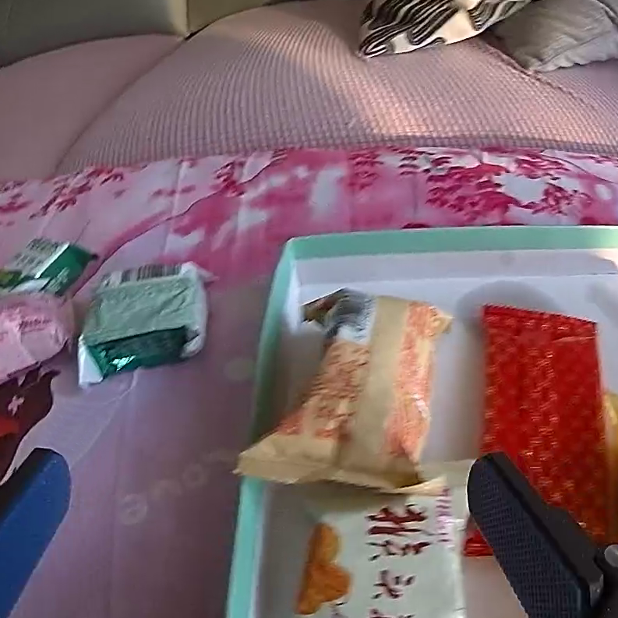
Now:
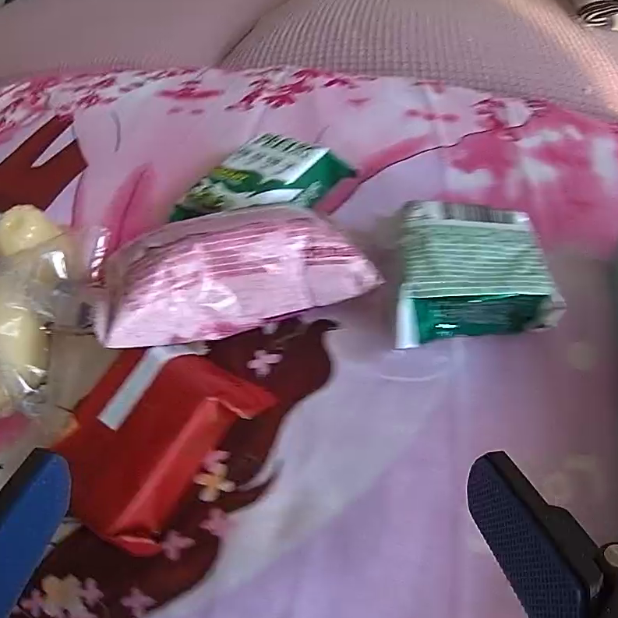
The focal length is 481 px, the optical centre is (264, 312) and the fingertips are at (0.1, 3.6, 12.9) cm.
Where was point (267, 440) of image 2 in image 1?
[10, 454]
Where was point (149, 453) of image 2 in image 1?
out of view
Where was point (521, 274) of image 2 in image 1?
[164, 314]
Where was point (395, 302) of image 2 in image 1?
[77, 350]
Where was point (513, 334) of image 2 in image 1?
[180, 361]
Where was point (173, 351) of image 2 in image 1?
out of view
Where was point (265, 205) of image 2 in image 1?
[16, 295]
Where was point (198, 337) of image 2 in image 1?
out of view
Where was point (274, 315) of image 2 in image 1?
[14, 370]
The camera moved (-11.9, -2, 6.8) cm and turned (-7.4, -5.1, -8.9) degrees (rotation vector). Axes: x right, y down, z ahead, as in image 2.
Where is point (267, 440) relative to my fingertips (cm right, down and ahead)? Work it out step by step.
Same point in image 1: (10, 454)
Lens distortion: too large to triangulate
Depth ≈ 16.3 cm
Right of the camera = (x - centre x) · depth / focal length = (267 - 264) · 16.3 / 481 = 0.1 cm
Down from the camera = (y - centre y) · depth / focal length = (440 - 312) · 16.3 / 481 = 4.3 cm
Offset = (right, down, depth) - fingertips = (0.1, 4.3, 16.3) - (0.1, 3.6, 12.9) = (0.0, 0.7, 3.4) cm
Between the fingers? no
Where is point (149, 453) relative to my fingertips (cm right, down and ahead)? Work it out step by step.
Same point in image 1: out of view, so can't triangulate
Depth ≈ 14.3 cm
Right of the camera ≈ -3.6 cm
Down from the camera ≈ 4.4 cm
Offset = (right, down, depth) - fingertips = (-3.6, 4.4, 14.3) - (0.1, 3.6, 12.9) = (-3.7, 0.8, 1.4) cm
Between the fingers? maybe
